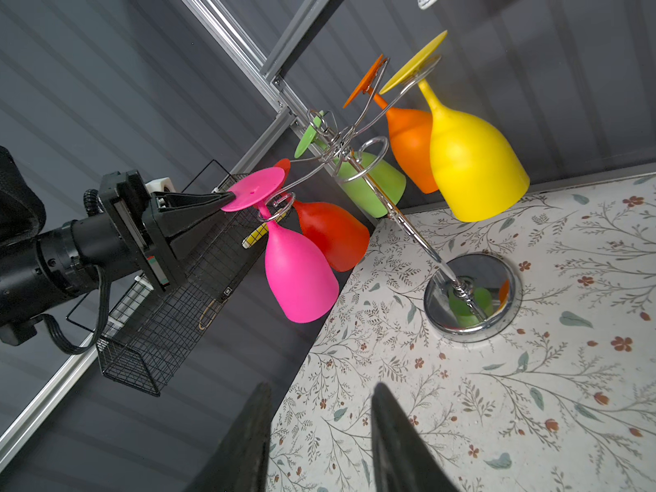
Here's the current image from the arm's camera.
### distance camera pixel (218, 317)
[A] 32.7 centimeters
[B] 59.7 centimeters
[B]

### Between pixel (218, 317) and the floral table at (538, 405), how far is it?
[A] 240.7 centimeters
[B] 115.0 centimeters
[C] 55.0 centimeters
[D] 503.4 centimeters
[C]

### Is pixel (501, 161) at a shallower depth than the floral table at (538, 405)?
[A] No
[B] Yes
[B]

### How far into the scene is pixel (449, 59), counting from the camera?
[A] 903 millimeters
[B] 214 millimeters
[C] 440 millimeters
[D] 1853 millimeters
[C]

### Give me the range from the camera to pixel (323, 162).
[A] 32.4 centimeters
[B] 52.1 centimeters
[A]

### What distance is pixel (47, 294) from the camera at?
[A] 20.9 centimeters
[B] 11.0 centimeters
[A]

